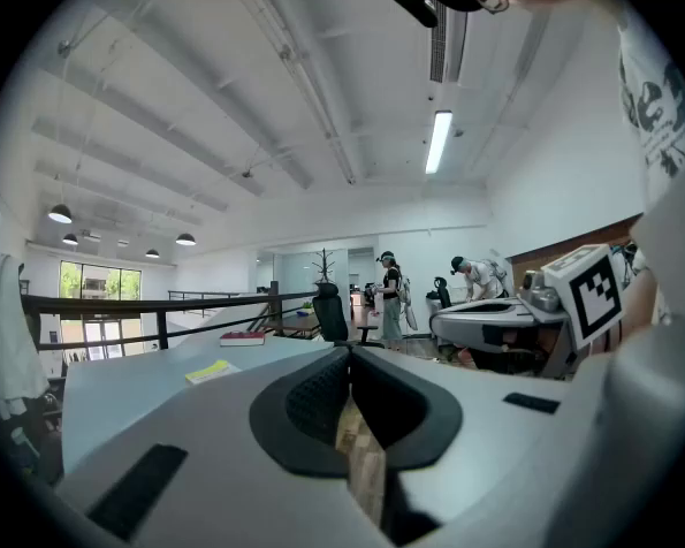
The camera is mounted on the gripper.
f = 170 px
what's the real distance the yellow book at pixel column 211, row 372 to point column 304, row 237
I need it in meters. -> 3.70
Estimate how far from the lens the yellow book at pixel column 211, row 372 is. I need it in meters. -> 0.56
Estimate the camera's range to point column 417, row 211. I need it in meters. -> 3.37
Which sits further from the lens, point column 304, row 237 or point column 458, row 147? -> point column 304, row 237
